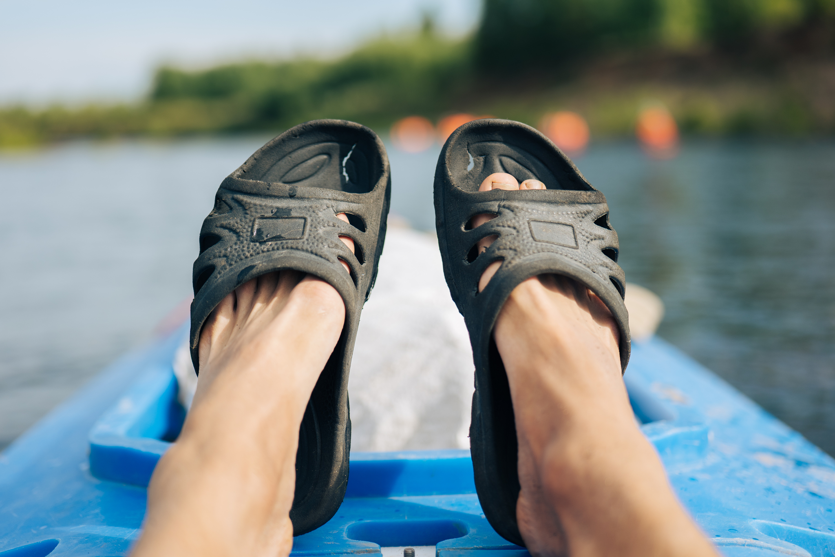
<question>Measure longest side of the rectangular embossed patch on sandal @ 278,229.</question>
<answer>~3.1 centimetres</answer>
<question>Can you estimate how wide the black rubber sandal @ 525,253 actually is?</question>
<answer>~10.6 centimetres</answer>
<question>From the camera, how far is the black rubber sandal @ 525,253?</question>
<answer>~52.8 centimetres</answer>
